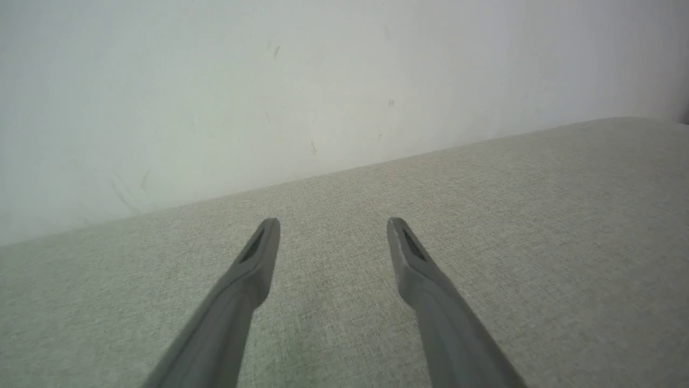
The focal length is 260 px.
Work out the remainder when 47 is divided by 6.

5

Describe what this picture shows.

Two grey gripper fingers reach over an empty, greyish, fabric-like surface with a pale, marked wall behind it.

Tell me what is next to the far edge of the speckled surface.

A pale wall with a few scuff marks is next to its far edge.

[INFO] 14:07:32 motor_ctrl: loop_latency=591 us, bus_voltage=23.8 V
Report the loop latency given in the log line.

591 us

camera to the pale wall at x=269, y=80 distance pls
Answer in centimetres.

About 33.3 cm

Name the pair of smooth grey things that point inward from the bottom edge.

They are the fingers of a gripper.

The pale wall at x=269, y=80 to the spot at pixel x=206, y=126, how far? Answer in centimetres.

About 10.1 cm

